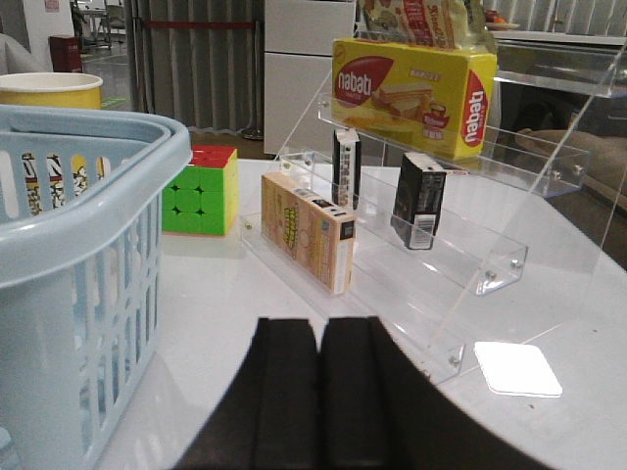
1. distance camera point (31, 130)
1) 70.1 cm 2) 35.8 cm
2) 35.8 cm
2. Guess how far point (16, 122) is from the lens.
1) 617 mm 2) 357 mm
2) 357 mm
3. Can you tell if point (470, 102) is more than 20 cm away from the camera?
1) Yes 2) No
1) Yes
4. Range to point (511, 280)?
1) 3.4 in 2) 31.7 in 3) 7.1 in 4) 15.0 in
4) 15.0 in
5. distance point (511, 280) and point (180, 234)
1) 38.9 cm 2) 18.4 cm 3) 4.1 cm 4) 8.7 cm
1) 38.9 cm
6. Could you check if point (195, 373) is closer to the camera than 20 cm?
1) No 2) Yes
1) No
